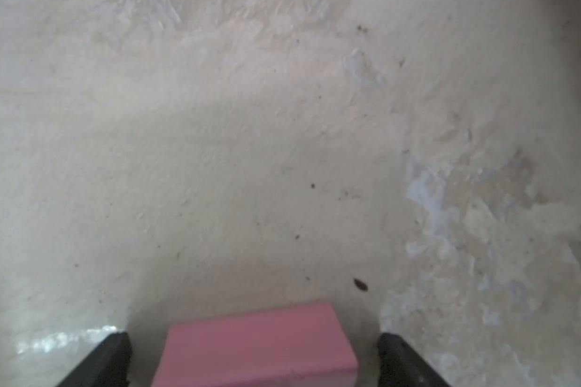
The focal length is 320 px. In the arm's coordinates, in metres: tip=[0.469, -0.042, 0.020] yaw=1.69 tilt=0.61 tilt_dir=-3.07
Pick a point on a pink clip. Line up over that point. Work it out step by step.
Pink clip: pixel (255, 360)
Where the gripper would land: (256, 356)
Offset right in the picture: about -0.001 m
Offset up in the picture: about 0.003 m
Picture right, in the arm's axes = (cos(yaw), sin(yaw)) = (cos(1.69), sin(1.69)) = (-0.119, 0.993)
Picture up, in the arm's axes = (-sin(yaw), cos(yaw)) = (-0.993, -0.119)
Move = offset right * picture right + offset up * picture up = -0.001 * (-0.119, 0.993) + 0.003 * (-0.993, -0.119) = (-0.003, -0.001) m
Target = tip + move = (0.469, -0.042) + (-0.003, -0.001) = (0.466, -0.043) m
Distance to move = sqrt((-0.003)^2 + (-0.001)^2) = 0.003 m
Lined up before the move (within 0.02 m)? 0.003 < 0.02, so yes
